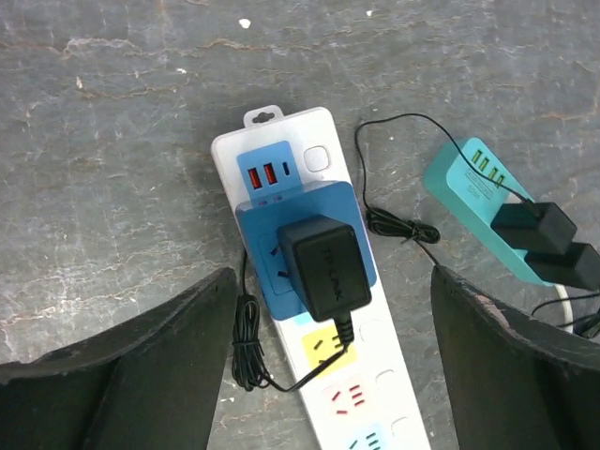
Choose right or left: which side of the teal adapter seen at <470, 196> is the gripper on in the image?
[A] right [B] left
-> [B]
Relative to the teal adapter seen at <470, 196>, tell me if the blue cube socket seen at <321, 197> is right or left in the image.
[A] left [B] right
-> [A]
Versus the blue cube socket seen at <321, 197>, is the teal adapter seen at <470, 196> closer or farther in camera depth?
[A] farther [B] closer
-> [A]
